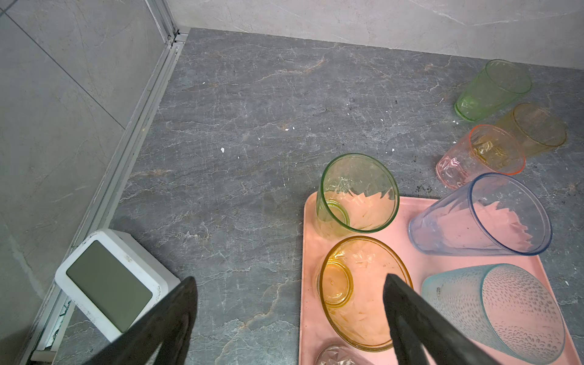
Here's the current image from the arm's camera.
**Question:** how far away is the back wall at (379, 19) from the spot at pixel (149, 209)
In centimetres, please. Round it. Write numbers in words.
**Answer:** sixty-three centimetres

**Question:** Compute the norm of the vector from the spot at pixel (479, 249) to the spot at pixel (467, 261). In centimetres, please. Round it. Write numbers in words.
**Answer:** fourteen centimetres

**Question:** Which has more distance from the camera: the back wall at (379, 19) or the spot at pixel (149, 209)?
**Answer:** the back wall at (379, 19)

